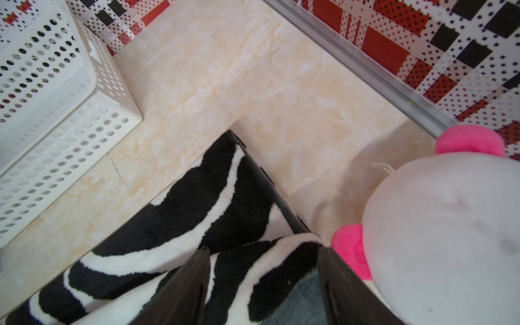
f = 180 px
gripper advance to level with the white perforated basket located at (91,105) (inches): 7.1
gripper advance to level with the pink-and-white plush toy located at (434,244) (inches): 0.6
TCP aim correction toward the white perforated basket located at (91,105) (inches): 8.8 to the left, 1.7 up
